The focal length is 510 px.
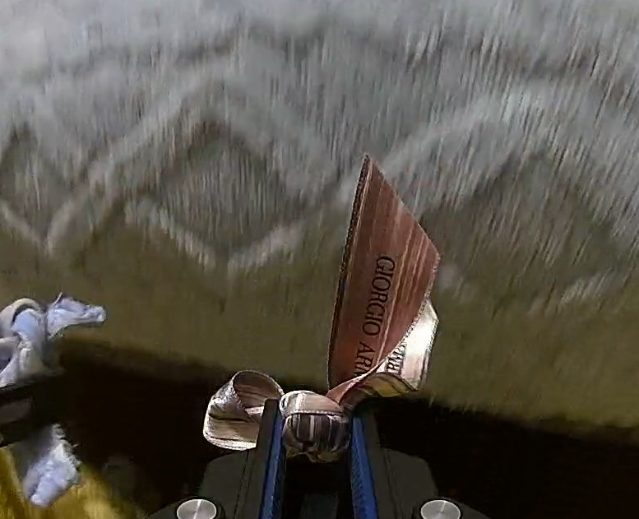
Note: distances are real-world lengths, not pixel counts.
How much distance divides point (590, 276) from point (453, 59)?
7.4 cm

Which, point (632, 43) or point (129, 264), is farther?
point (129, 264)

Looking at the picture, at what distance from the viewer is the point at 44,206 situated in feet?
0.641

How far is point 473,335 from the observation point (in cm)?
17.0

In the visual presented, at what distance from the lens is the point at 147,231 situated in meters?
0.182

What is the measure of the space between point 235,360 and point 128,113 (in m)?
0.130

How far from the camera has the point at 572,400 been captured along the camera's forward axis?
188 mm

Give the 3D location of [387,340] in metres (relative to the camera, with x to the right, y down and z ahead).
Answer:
(0.015, 0.018, 0.111)

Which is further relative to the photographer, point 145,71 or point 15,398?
point 145,71

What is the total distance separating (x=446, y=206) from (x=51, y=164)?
0.502ft

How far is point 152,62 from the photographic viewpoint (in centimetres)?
16.2

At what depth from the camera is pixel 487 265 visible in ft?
0.477

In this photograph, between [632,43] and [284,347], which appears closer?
[632,43]

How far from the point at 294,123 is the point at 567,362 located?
12.6cm

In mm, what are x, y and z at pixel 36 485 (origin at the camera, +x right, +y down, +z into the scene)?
(-91, 71, 132)

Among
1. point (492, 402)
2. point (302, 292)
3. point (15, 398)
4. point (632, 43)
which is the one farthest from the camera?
point (492, 402)

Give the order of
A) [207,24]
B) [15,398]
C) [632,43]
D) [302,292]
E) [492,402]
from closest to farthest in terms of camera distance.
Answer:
1. [632,43]
2. [15,398]
3. [207,24]
4. [302,292]
5. [492,402]

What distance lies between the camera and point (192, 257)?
183 mm

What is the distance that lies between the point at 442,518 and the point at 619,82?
118 millimetres

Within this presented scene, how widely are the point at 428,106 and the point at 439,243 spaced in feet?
0.130

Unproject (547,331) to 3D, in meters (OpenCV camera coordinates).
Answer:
(0.076, 0.023, 0.156)

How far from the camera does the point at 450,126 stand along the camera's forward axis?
0.433 ft

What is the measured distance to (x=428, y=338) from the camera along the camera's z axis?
0.110 metres
